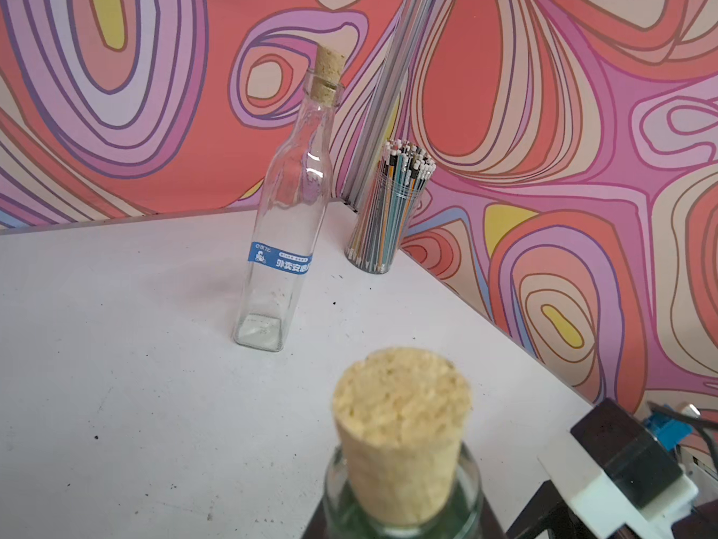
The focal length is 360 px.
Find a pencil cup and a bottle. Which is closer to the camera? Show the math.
Pencil cup: pixel (385, 209), depth ≈ 54.6 cm
Bottle: pixel (296, 191), depth ≈ 29.8 cm
Comparison: 29.8 < 54.6
Closer: bottle
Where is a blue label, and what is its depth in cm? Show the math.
Location: (282, 260)
Edges: (250, 251), (308, 266)
Apparent size = sqrt((308 - 250)^2 + (266 - 251)^2) = 60 px
True size ≈ 5.2 cm
Distance from the camera = focal length * true size / apparent size = 360 * 5.2 / 60 = 31.2 cm
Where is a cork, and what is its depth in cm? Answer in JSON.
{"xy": [328, 67], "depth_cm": 26.6}
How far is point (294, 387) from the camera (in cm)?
37.3
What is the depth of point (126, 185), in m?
0.465
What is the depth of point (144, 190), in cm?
48.6
